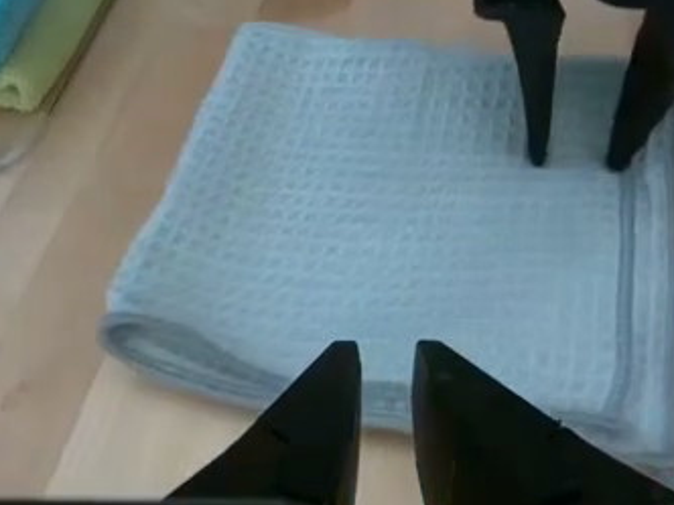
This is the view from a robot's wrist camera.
quick q: pixel (362, 501) under 10 cm from the cam? True or false? Answer: False.
As seen in the photo, which lies farther from the camera: pixel (311, 244) or pixel (488, 485)? Answer: Pixel (311, 244).
Estimate the camera's range to pixel (191, 402). Answer: 24.2 cm.
What's the z-distance of pixel (512, 382) from the camera? Answer: 22.8 cm.
How much greater is the camera distance to pixel (240, 209) than to pixel (157, 483)? Answer: 5.7 cm.
